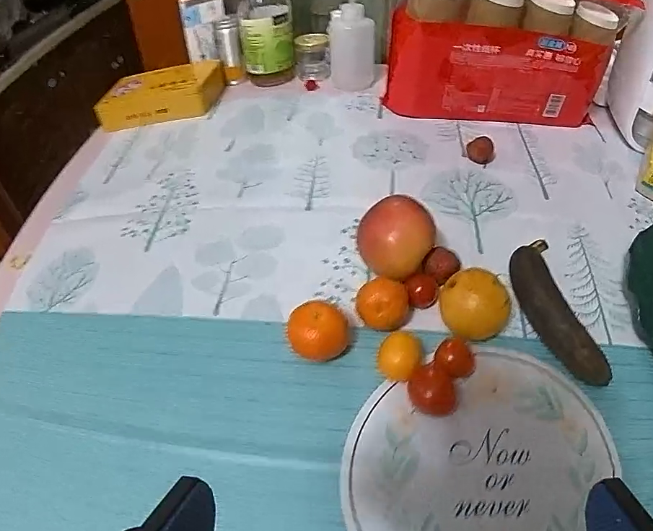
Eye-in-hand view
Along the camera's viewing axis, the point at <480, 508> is 25 centimeters out.
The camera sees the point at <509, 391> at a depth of 30 centimeters.
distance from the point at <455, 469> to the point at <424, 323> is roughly 12 centimeters
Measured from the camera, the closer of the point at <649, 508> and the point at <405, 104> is the point at <649, 508>.
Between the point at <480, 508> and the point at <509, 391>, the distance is 9 centimeters.
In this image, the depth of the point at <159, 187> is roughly 50 centimeters.
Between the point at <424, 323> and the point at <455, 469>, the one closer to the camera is the point at <455, 469>.
